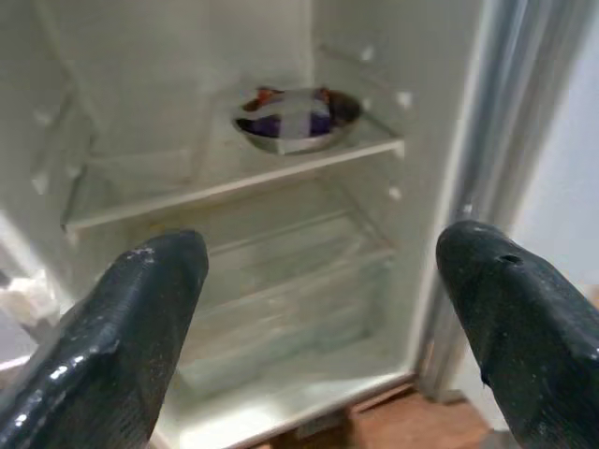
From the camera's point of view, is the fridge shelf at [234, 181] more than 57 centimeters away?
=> Nope
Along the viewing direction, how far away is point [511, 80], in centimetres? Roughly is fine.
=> 31 centimeters
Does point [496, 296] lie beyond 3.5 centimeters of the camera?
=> Yep
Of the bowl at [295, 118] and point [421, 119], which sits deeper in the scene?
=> The bowl at [295, 118]
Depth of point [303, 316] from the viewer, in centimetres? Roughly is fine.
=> 63 centimeters
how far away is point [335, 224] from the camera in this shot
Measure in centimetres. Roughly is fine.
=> 65 centimeters
